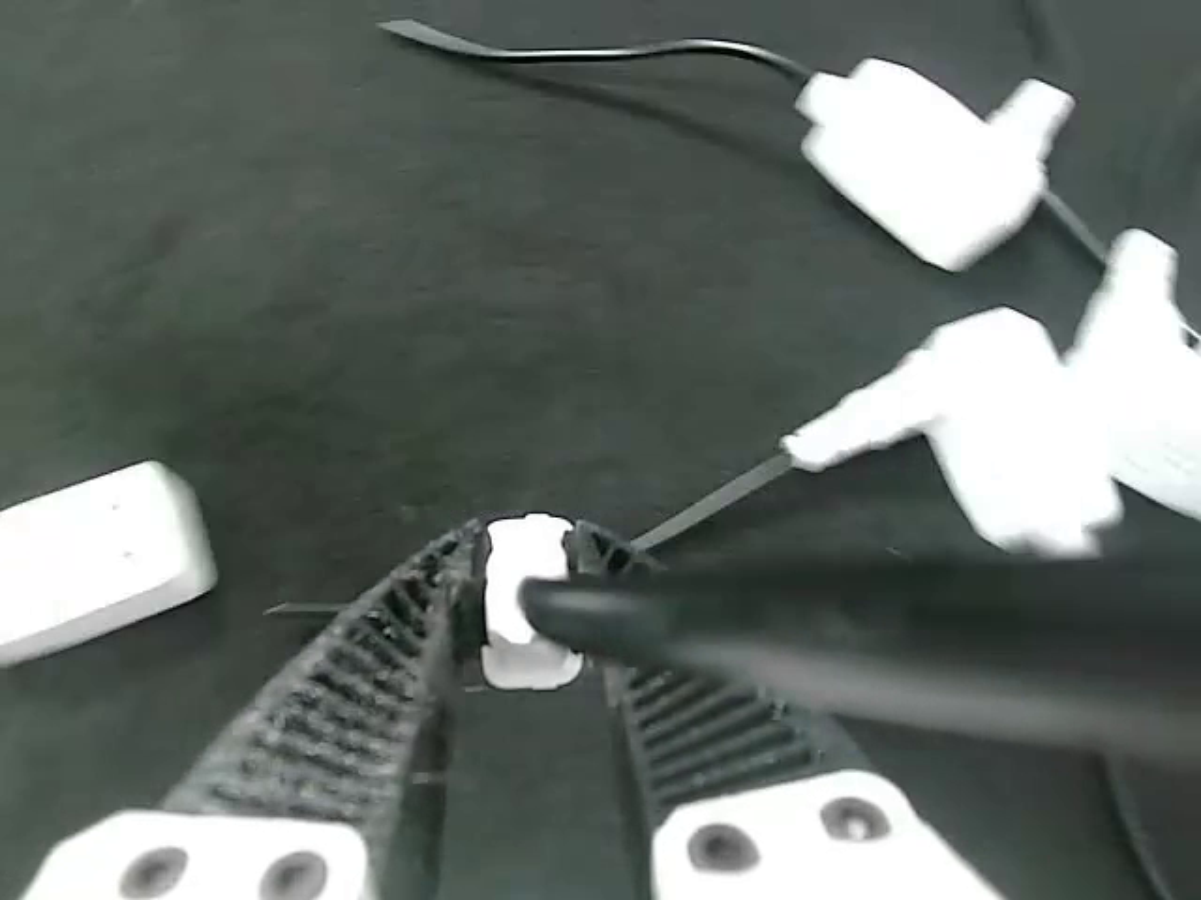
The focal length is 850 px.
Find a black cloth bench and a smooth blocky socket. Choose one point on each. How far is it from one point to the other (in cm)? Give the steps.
Black cloth bench: at (280, 282), depth ≈ 23.0 cm
Smooth blocky socket: at (96, 561), depth ≈ 18.3 cm
Offset in the image plane ≈ 7.2 cm
Depth offset = 23.0 - 18.3 = 4.7 cm
Total distance = sqrt(offset in the image plane^2 + depth offset^2) = sqrt(7.2^2 + 4.7^2) = 8.6 cm
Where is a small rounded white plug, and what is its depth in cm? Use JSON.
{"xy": [507, 574], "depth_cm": 12.1}
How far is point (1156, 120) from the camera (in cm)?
24.9
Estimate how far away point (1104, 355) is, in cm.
19.8
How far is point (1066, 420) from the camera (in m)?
0.189
